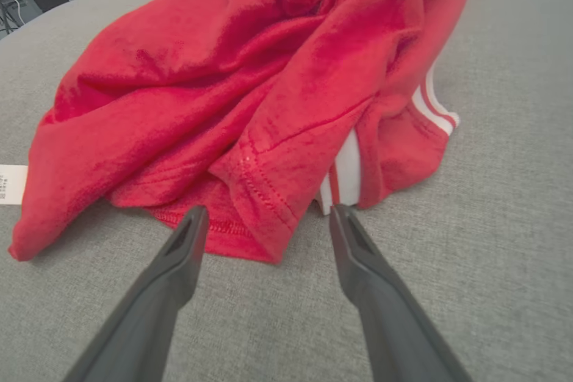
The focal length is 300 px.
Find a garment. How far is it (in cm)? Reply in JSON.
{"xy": [252, 94], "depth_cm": 14.0}
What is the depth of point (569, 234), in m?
0.120
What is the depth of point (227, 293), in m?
0.143
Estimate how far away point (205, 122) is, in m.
0.149
